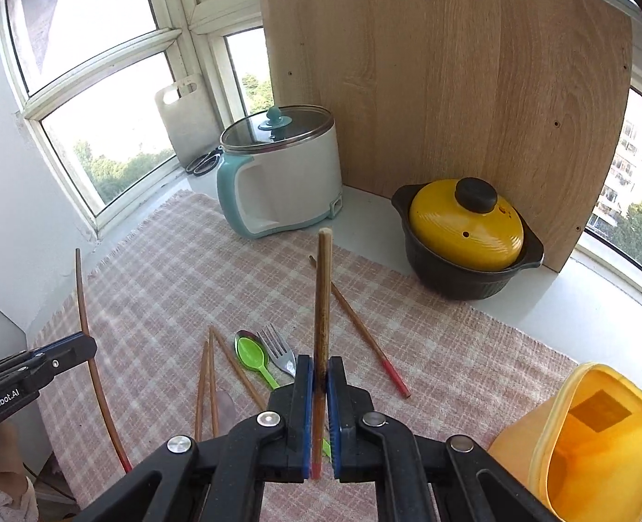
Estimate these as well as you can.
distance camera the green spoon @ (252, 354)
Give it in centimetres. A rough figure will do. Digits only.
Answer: 30
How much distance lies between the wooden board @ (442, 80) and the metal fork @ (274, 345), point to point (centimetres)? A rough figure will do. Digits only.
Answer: 40
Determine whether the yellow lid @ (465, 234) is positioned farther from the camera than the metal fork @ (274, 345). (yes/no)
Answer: No.
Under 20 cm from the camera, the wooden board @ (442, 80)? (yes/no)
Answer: No.
